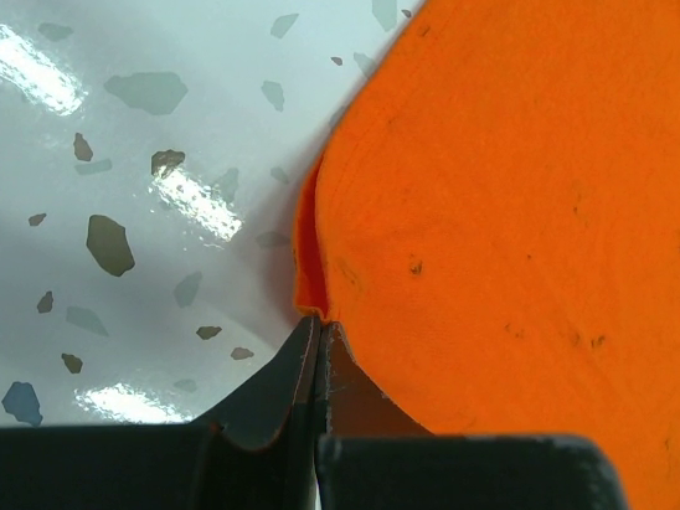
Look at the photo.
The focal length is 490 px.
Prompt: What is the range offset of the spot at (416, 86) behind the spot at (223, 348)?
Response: 1.1 in

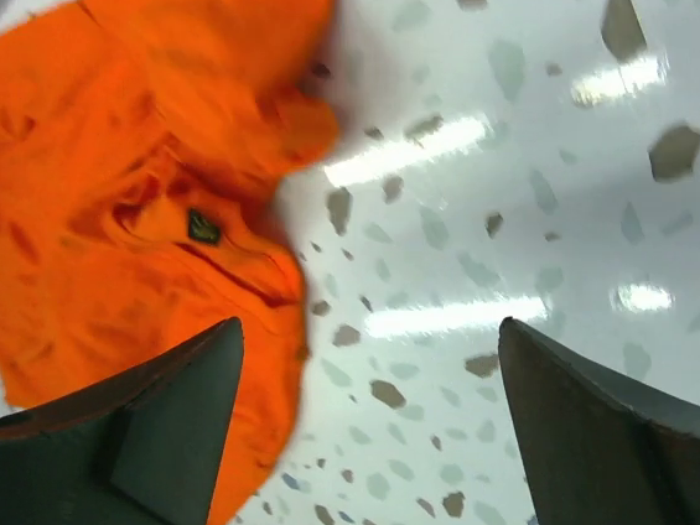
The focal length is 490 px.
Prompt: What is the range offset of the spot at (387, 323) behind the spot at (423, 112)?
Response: 1.9 in

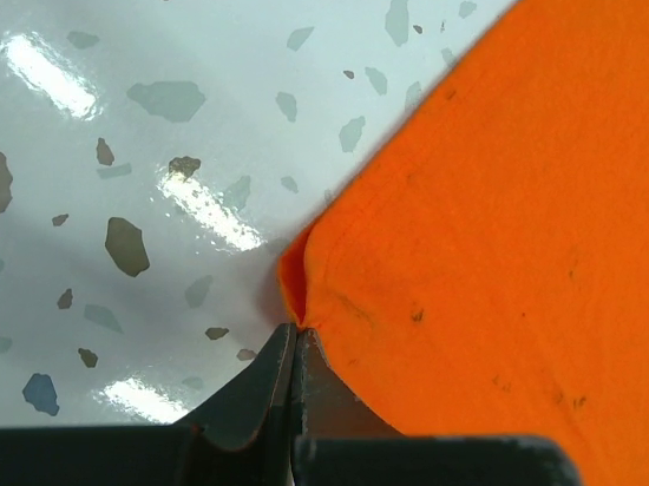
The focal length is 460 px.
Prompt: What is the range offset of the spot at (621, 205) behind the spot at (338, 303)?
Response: 2.7 in

